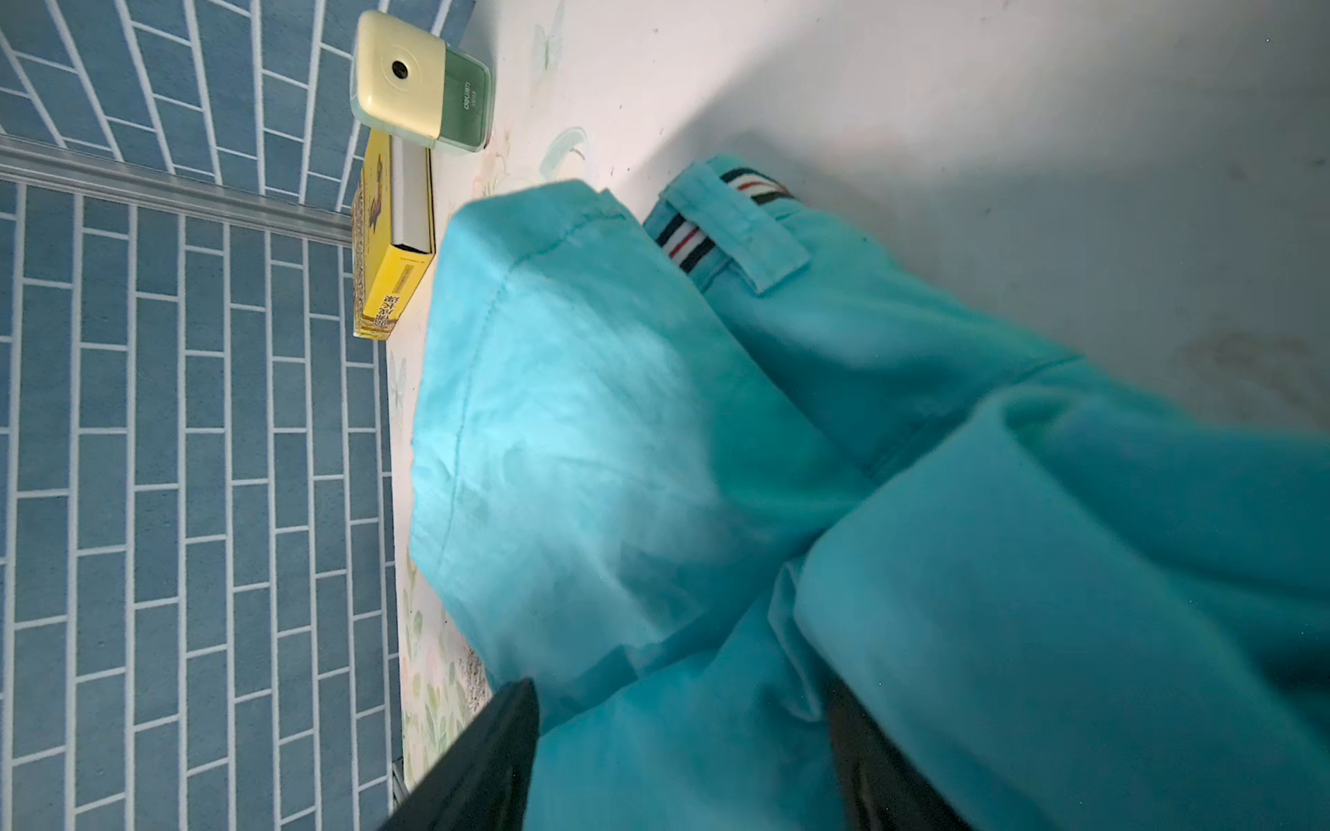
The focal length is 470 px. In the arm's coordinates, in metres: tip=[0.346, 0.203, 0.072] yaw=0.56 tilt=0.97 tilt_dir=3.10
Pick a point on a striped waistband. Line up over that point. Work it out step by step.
Striped waistband: at (690, 245)
Spot straight below the gripper: (835, 619)
Gap right in the image ≈ -0.016 m
Gap up in the image ≈ 0.095 m
Image right, in the arm's axes = (cos(yaw), sin(yaw)) = (cos(0.56), sin(0.56)) = (0.847, 0.531)
Image up, in the arm's axes = (-sin(yaw), cos(yaw)) = (-0.531, 0.847)
Move = gap right · image right + gap up · image up = -0.016 · (0.847, 0.531) + 0.095 · (-0.531, 0.847) = (-0.064, 0.072) m
New position = tip + move = (0.346, 0.203) + (-0.064, 0.072) = (0.282, 0.275) m
Distance to move = √((-0.064)² + 0.072²) = 0.096 m
Lined up already (within 0.02 m)? 0.096 ≥ 0.02, so no
